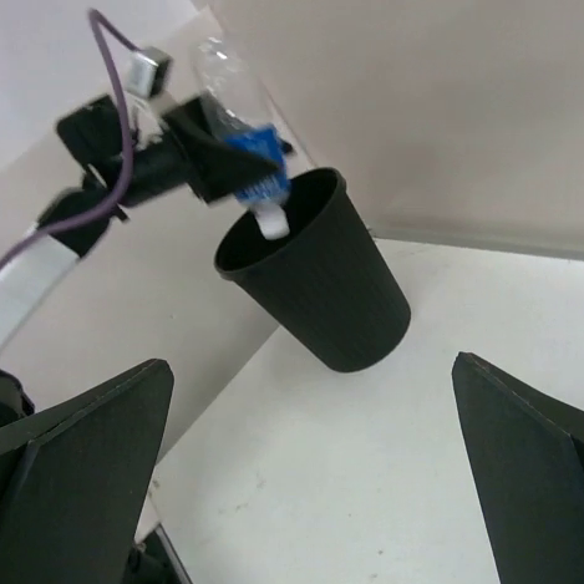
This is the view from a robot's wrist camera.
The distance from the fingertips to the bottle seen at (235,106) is 44.0 cm.
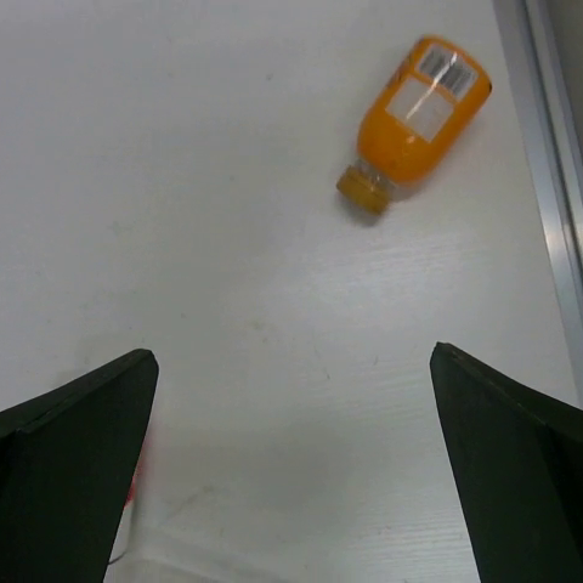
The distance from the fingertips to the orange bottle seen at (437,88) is 24.3 cm.
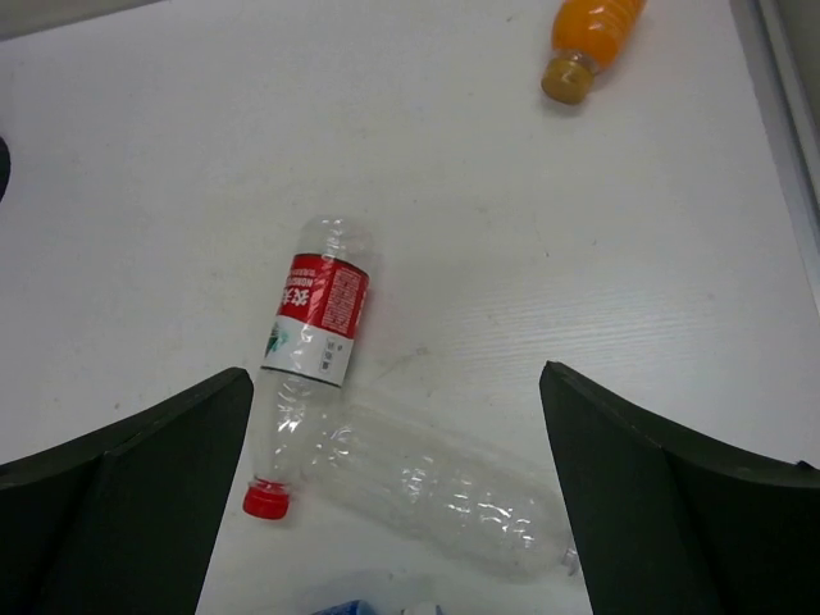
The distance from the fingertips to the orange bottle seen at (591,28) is 37.8 cm.
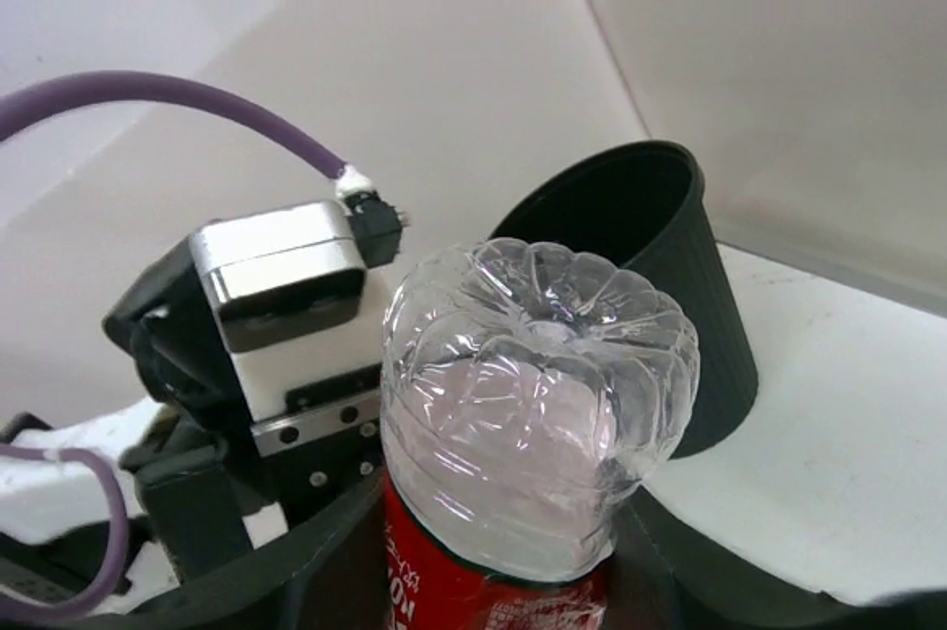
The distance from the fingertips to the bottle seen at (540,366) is 3.9 cm.
